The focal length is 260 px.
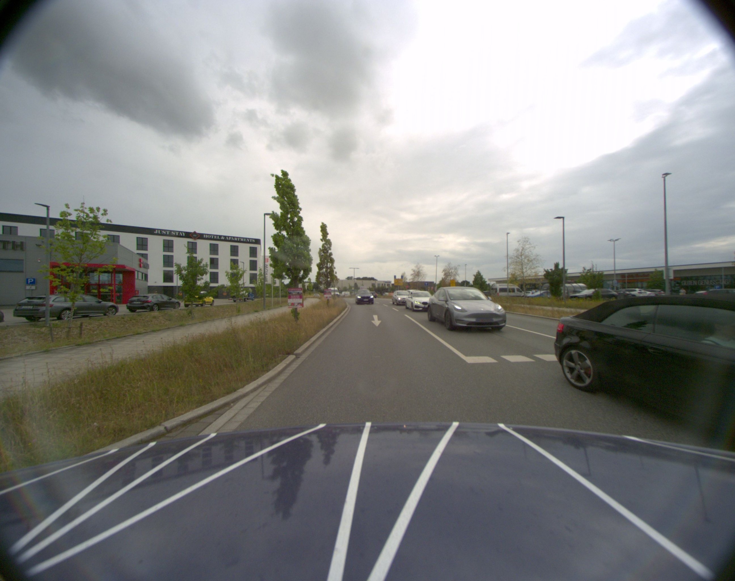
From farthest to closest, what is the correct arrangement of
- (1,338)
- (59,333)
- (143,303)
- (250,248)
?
(250,248) → (143,303) → (59,333) → (1,338)

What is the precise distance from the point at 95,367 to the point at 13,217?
67137 millimetres

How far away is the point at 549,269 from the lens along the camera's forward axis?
30.7 m

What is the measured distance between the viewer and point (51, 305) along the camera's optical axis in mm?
13151

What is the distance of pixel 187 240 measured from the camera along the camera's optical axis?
55.3 metres

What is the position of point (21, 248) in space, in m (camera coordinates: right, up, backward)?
(-32.54, 4.16, -24.14)

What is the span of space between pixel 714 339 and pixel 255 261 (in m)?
68.1

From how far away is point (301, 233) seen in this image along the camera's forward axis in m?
10.7

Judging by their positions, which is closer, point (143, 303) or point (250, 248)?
point (143, 303)

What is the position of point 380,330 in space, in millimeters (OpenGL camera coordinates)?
(492, -1511, -10658)

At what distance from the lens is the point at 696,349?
276cm

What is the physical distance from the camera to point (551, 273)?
30466 millimetres

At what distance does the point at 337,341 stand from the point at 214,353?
147 inches

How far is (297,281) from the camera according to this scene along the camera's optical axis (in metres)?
11.1

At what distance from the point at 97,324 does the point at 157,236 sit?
48762 mm

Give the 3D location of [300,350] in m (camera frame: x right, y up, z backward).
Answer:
(-1.87, -1.55, -7.00)

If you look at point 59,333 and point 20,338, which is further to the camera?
point 59,333

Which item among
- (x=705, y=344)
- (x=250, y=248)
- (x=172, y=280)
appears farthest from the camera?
(x=250, y=248)

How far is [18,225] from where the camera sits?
1694 inches

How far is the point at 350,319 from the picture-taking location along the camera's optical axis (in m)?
14.4

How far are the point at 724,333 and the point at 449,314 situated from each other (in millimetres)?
6647

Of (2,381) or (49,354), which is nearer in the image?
(2,381)

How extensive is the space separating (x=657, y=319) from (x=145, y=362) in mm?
8230
